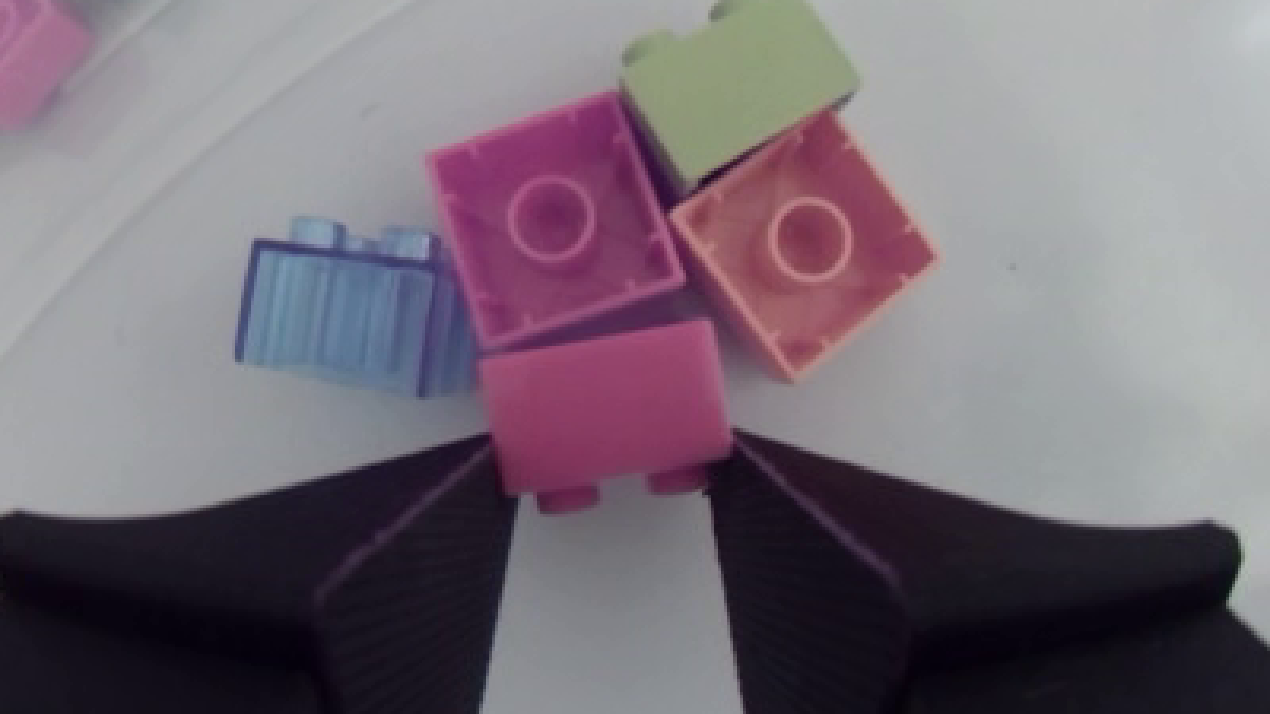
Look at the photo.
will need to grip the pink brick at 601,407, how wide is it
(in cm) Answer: 1.8
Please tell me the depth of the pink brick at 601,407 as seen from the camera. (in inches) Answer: 3.5
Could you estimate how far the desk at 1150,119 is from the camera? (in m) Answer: 0.129
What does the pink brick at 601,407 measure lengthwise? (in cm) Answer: 2.9
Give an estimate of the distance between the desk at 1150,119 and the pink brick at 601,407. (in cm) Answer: 14.0
